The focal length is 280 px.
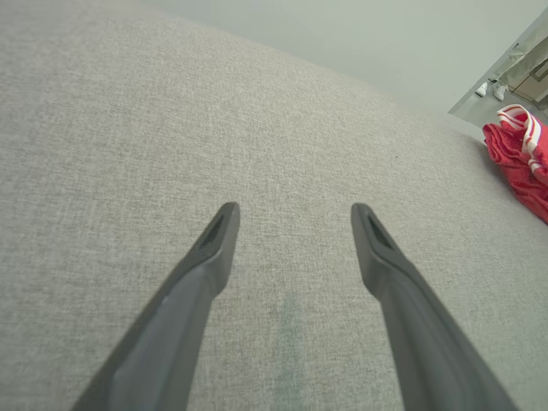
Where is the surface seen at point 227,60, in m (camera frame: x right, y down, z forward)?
(-0.044, -0.136, 0.257)

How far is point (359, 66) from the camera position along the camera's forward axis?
668 mm

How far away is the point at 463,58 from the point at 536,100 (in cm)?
307.5

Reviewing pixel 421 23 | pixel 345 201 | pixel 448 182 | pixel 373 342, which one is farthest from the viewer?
pixel 421 23

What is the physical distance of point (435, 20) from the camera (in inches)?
23.05

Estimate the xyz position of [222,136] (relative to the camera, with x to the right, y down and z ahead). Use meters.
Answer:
(-0.035, -0.047, 0.189)

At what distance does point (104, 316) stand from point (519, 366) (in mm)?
269

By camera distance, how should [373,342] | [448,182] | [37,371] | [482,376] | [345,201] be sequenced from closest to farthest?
[482,376] < [37,371] < [373,342] < [345,201] < [448,182]

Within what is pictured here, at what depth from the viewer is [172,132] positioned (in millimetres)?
175

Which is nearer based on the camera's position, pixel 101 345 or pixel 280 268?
pixel 101 345

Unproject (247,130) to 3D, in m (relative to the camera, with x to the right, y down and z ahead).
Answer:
(-0.019, -0.055, 0.202)

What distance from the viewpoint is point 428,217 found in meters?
0.226

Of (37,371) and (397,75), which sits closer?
(37,371)

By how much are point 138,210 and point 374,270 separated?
115 mm

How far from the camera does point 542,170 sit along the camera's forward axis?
0.293 m

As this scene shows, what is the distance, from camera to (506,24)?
1.951 ft

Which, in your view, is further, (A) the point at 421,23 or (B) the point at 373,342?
(A) the point at 421,23

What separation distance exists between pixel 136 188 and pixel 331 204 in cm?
12.0

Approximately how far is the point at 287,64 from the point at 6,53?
0.799 ft

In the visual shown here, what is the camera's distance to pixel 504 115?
36.5cm

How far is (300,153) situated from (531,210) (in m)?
0.338

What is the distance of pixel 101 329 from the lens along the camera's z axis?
0.368 feet

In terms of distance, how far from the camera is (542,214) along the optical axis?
327 mm
